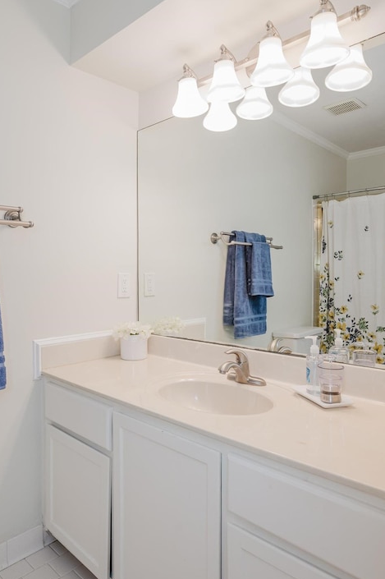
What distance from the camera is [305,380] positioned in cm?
139

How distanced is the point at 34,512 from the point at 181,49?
2.11m

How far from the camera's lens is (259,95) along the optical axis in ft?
4.97

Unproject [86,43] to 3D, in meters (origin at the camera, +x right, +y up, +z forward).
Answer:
(-0.46, 1.06, 1.66)

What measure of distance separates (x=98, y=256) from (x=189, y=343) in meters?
0.62

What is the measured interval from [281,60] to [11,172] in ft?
3.64

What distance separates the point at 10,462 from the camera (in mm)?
1542

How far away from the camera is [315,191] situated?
4.62 ft

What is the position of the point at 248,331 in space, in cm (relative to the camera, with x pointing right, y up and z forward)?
(23, -18, 163)

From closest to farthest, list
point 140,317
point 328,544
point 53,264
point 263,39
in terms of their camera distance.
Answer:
point 328,544
point 263,39
point 53,264
point 140,317

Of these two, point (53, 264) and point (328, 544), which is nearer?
point (328, 544)

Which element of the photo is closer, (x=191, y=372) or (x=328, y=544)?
(x=328, y=544)

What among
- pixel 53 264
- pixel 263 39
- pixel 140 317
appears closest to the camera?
pixel 263 39

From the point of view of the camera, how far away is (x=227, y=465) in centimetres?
95

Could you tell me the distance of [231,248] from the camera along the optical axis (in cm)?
170

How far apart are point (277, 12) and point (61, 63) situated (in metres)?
0.94

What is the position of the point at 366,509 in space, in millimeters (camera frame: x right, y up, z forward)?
(332, -423, 738)

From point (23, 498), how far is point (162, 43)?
79.4 inches

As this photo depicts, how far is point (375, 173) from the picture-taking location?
1286mm

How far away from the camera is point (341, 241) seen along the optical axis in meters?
1.37

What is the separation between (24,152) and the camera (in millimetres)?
1585

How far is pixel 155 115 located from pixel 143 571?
195 cm

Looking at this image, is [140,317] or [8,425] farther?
[140,317]
